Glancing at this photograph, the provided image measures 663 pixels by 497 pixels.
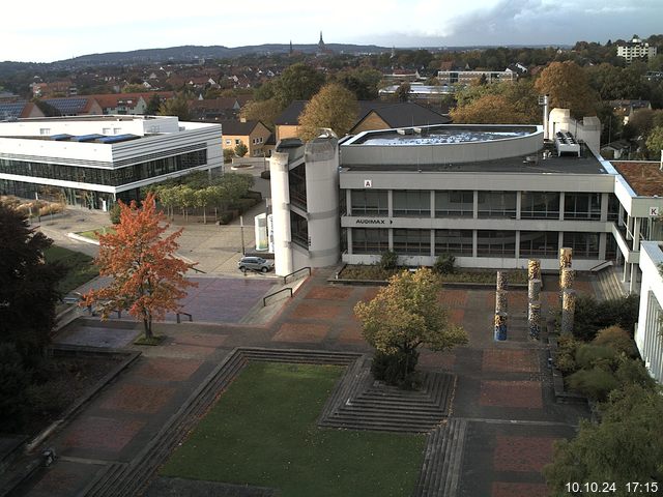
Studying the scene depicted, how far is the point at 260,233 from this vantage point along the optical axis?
2199 inches

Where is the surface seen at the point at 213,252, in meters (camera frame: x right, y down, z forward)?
(-8.93, 0.28, 57.12)

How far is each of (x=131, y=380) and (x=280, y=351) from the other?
6941mm

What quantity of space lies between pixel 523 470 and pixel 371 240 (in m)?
25.7

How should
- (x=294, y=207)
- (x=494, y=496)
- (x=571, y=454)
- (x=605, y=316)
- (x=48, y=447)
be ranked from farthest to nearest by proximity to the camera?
(x=294, y=207), (x=605, y=316), (x=48, y=447), (x=494, y=496), (x=571, y=454)

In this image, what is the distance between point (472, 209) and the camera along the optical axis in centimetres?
4728

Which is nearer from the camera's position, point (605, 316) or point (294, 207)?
point (605, 316)

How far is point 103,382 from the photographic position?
33.1 meters

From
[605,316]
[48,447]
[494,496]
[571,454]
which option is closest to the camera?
[571,454]

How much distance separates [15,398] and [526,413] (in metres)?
19.2

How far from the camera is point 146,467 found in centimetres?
2680

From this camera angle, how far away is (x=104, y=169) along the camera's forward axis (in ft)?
234

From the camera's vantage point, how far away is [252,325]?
130 feet

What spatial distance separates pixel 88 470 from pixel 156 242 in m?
15.4

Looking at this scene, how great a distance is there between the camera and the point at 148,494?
25531 millimetres

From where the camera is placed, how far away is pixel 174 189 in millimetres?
67250

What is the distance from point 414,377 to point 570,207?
20.0 m

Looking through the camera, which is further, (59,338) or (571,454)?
(59,338)

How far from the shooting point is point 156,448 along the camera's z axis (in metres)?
27.8

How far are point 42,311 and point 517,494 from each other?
21.9 meters

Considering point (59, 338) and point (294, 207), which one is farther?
point (294, 207)

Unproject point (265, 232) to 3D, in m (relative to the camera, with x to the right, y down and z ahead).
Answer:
(-4.89, -1.19, 55.91)

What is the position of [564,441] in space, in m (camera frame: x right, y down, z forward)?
(5.79, 4.81, 18.73)
